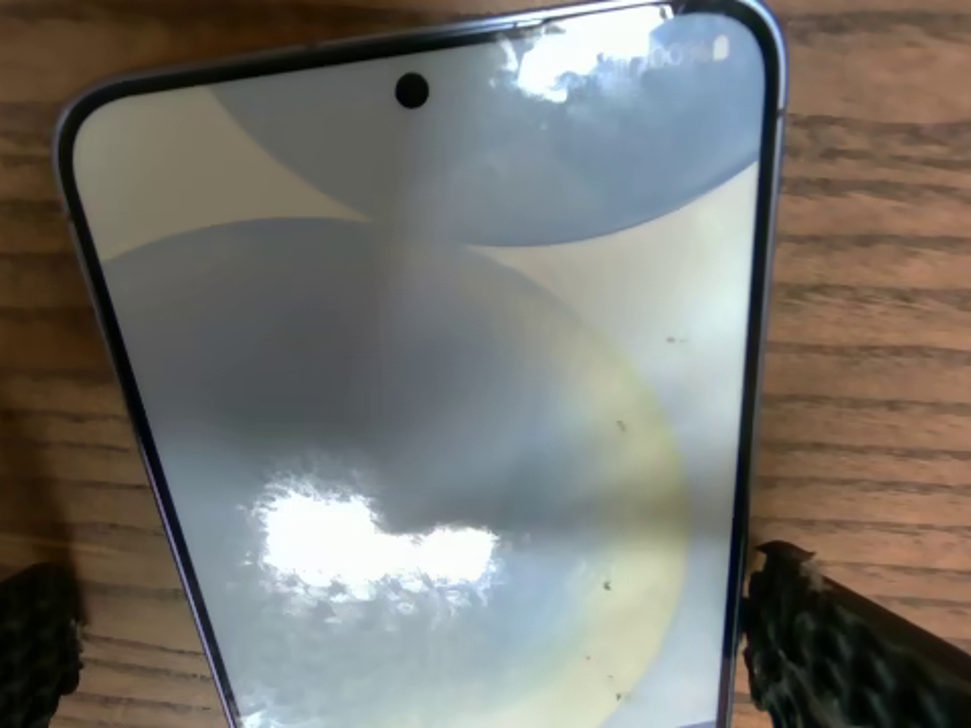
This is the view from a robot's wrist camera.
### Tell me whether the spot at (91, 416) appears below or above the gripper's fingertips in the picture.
The spot at (91, 416) appears above the gripper's fingertips in the picture.

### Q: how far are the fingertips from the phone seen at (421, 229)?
Estimated at 2.1 in.

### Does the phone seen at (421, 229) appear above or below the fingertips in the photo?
In the photo, the phone seen at (421, 229) is above the fingertips.

